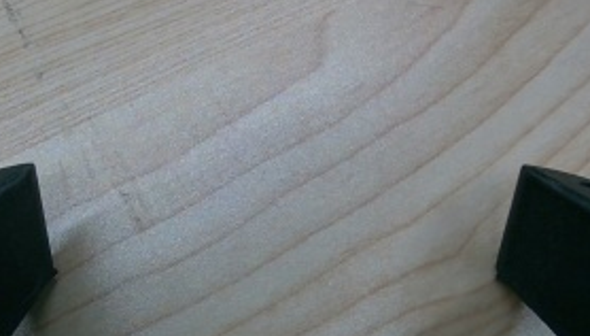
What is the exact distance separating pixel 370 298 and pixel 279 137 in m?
0.043

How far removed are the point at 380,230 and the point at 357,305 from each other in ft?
0.058

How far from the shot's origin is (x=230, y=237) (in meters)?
0.100

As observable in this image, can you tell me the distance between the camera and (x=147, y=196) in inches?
4.02

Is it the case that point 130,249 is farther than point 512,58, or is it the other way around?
point 512,58

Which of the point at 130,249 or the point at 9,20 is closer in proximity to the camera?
the point at 130,249

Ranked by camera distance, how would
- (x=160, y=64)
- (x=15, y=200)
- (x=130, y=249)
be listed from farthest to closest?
(x=160, y=64), (x=130, y=249), (x=15, y=200)

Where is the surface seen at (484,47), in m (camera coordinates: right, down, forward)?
(0.051, -0.032, 0.132)

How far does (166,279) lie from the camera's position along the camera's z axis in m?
0.095

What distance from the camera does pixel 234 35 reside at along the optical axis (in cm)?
12.5

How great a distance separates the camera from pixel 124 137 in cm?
10.8

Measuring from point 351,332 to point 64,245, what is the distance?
6.4cm

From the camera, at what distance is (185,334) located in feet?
0.296

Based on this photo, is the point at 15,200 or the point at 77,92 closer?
the point at 15,200

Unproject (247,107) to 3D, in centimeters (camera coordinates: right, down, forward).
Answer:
(-1.2, -1.5, 11.5)

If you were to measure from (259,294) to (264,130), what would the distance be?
0.130ft

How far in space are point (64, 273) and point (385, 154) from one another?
0.256 ft

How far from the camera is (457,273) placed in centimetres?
10.3

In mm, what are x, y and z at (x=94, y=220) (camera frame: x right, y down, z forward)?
(-45, 12, 98)

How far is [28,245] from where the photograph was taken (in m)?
0.073

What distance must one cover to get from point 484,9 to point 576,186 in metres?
0.074

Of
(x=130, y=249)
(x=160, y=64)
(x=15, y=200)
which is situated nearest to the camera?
(x=15, y=200)

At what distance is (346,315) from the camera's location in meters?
0.096
